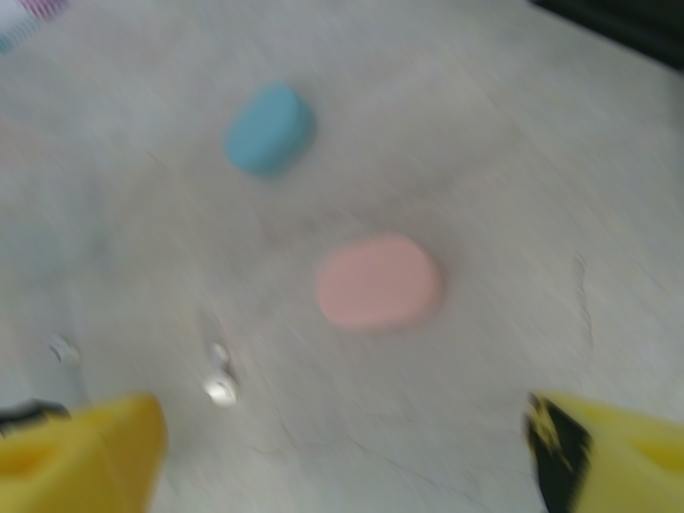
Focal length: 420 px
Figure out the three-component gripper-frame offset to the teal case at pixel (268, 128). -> For the tool tip to get to the teal case at pixel (268, 128), move it 0.043 m left, 0.031 m up and 0.192 m forward.
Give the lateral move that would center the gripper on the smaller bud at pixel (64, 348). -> Centering the tool tip on the smaller bud at pixel (64, 348) calls for a sideways translation of 0.226 m left.
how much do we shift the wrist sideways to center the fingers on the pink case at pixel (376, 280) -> Measured left/right from the fingertips, the pink case at pixel (376, 280) sits 0.016 m right.
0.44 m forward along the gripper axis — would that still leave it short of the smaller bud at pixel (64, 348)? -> no
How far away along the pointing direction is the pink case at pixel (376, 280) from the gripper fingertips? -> Along where the gripper points, the separation between its tips and the pink case at pixel (376, 280) is 0.104 m.
